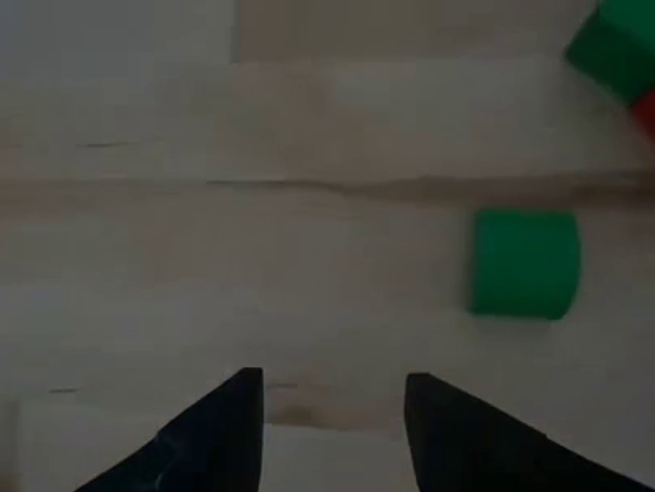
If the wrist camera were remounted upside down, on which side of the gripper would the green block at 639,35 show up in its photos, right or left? Left
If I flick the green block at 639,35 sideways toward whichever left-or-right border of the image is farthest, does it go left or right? Left
